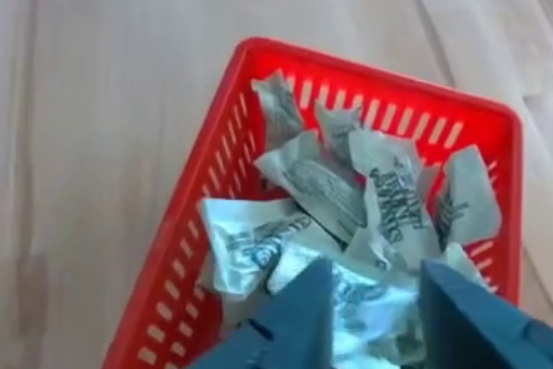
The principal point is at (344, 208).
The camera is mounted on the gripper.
Report the 3D vector pointing from the gripper's fingertips to the packet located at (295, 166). Axes: x right, y down, z forward. Units: millimeters. -28, -33, 74
